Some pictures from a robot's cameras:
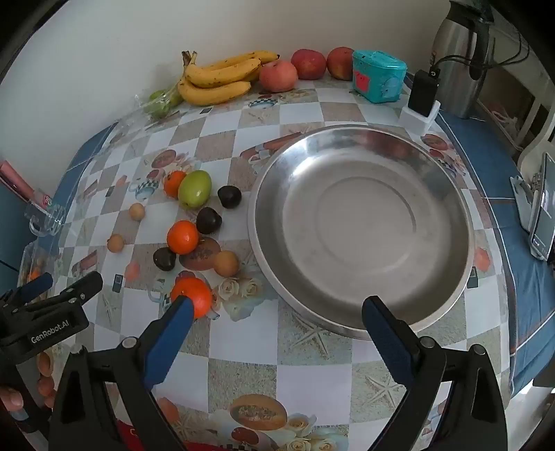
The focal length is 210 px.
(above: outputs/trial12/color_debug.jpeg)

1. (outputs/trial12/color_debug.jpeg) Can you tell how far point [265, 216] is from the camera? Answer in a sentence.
In camera coordinates, point [265, 216] has a depth of 20.4 cm.
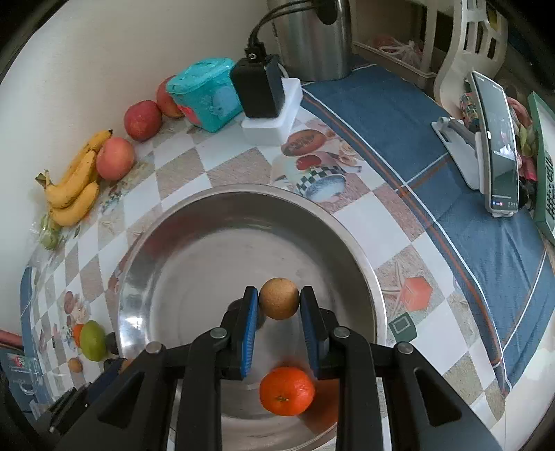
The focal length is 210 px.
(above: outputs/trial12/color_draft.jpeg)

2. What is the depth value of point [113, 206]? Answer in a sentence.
From where the picture was taken, point [113, 206] is about 25.1 cm away.
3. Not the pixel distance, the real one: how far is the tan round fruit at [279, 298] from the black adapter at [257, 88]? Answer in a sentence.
The vector from the tan round fruit at [279, 298] to the black adapter at [257, 88] has a length of 18.5 cm.
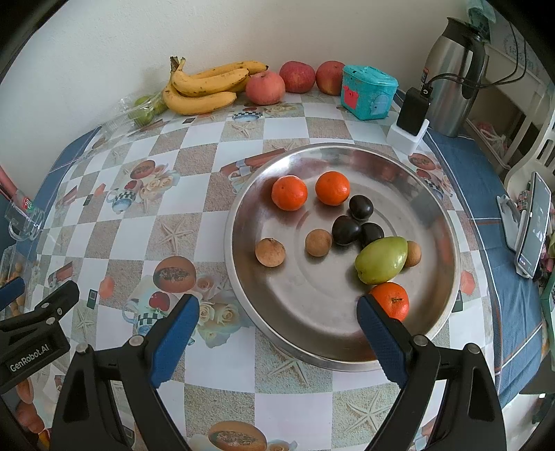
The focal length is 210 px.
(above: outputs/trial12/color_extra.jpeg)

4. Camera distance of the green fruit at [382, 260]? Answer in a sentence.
The green fruit at [382, 260] has a depth from the camera of 15.8 cm.
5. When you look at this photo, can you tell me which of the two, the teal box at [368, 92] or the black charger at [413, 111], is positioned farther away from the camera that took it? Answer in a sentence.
Depth comparison of the teal box at [368, 92] and the black charger at [413, 111]: the farther is the teal box.
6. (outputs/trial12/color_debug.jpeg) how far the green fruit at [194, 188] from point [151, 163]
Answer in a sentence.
The straight-line distance between the green fruit at [194, 188] and point [151, 163] is 16.9 cm.
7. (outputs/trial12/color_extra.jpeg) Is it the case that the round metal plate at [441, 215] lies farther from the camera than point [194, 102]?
no
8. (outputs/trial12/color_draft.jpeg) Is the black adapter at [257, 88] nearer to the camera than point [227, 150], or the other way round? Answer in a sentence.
Between point [227, 150] and the black adapter at [257, 88], the one closer to the camera is the black adapter at [257, 88].
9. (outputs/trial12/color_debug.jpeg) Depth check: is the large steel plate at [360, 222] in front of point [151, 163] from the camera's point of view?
yes
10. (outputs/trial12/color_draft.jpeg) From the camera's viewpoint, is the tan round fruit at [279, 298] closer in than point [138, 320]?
yes
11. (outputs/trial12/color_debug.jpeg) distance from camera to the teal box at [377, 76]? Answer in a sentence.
The teal box at [377, 76] sits 23.7 cm from the camera.
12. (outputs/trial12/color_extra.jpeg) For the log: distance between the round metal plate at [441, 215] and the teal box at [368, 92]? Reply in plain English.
Straight-line distance, the round metal plate at [441, 215] to the teal box at [368, 92]: 22.0 cm.
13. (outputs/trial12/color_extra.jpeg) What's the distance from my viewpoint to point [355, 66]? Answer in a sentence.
Point [355, 66] lies at roughly 25.6 cm from the camera.
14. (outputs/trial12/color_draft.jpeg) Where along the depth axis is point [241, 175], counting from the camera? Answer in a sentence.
As far as I can tell, point [241, 175] is 22.0 cm from the camera.
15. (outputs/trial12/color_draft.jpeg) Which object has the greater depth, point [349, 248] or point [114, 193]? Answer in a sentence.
Depth comparison of point [349, 248] and point [114, 193]: the farther is point [114, 193].
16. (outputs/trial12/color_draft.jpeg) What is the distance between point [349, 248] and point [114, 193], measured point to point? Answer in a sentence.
Between point [349, 248] and point [114, 193], the distance is 34.3 cm.
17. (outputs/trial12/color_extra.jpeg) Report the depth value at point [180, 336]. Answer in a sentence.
The camera is separated from point [180, 336] by 8.5 cm.
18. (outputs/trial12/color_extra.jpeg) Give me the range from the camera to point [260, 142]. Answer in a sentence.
Point [260, 142] lies at roughly 28.1 cm from the camera.
